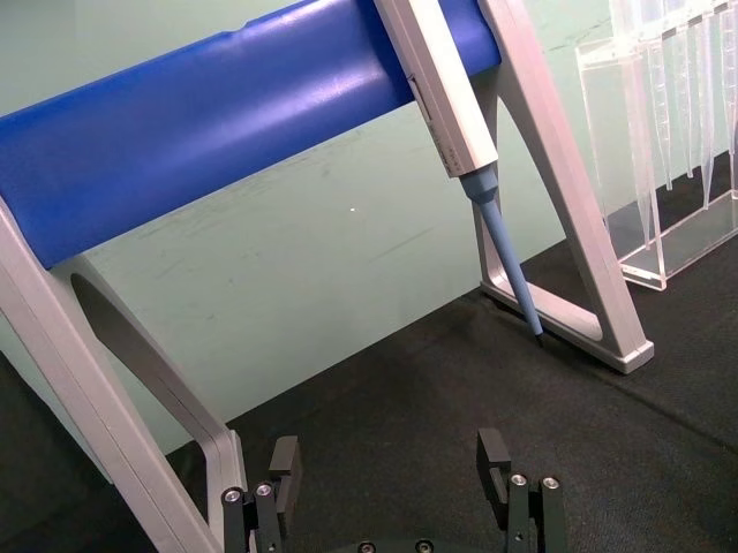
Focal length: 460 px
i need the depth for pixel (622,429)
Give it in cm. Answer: 25.9
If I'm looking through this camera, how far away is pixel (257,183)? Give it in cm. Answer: 65.3
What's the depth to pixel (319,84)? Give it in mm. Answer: 239
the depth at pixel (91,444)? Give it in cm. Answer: 21.9
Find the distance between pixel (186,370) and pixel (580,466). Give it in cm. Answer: 61.5
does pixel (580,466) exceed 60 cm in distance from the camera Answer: no
